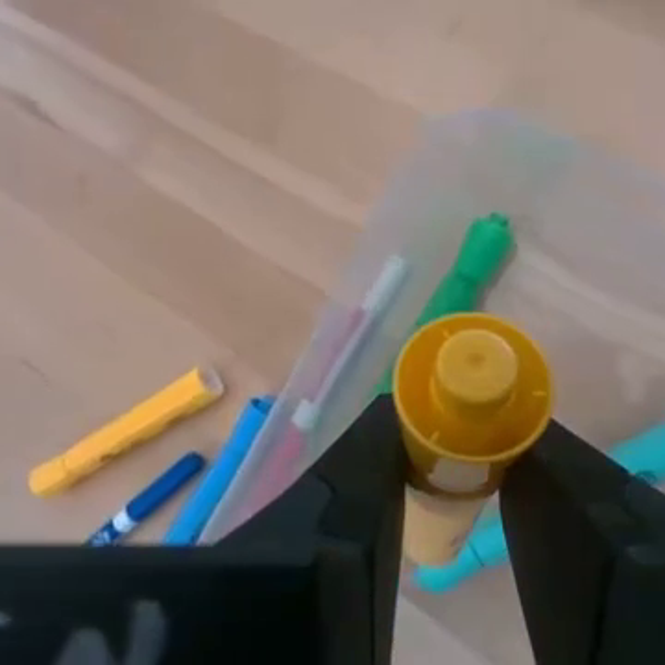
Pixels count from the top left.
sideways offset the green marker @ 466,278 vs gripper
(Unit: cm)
right: 1.9 centimetres
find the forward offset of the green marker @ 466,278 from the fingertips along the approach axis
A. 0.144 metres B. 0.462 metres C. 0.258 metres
A
